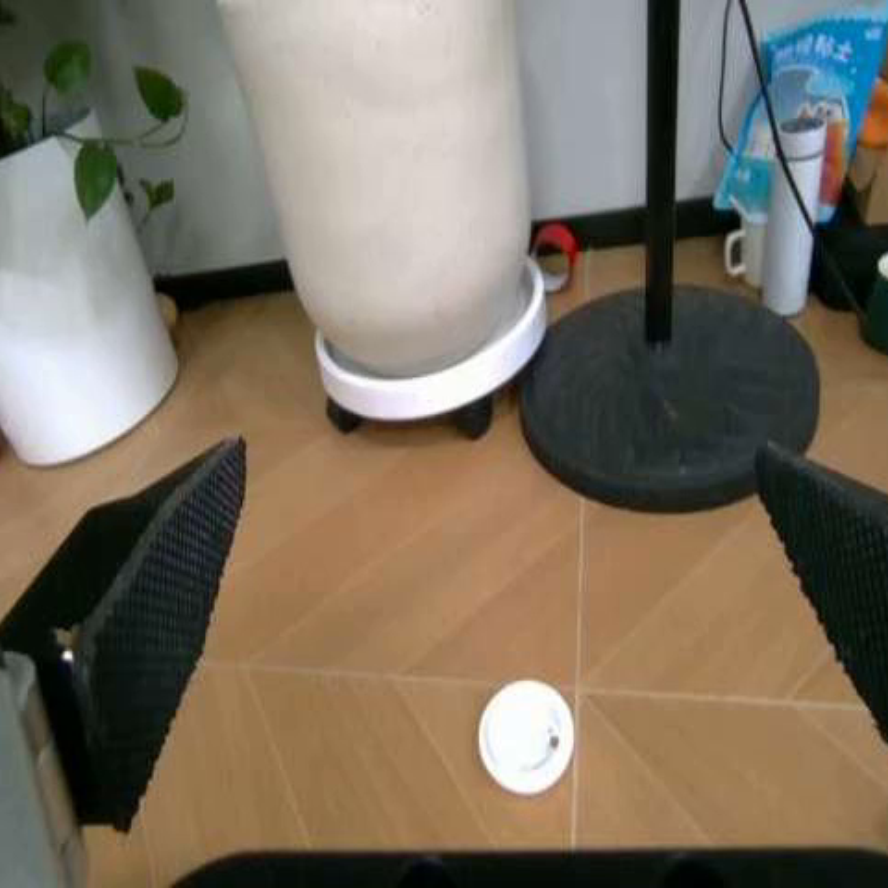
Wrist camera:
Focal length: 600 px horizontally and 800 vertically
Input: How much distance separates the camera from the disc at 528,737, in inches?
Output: 23.9 inches
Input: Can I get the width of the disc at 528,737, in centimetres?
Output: 9.6 centimetres
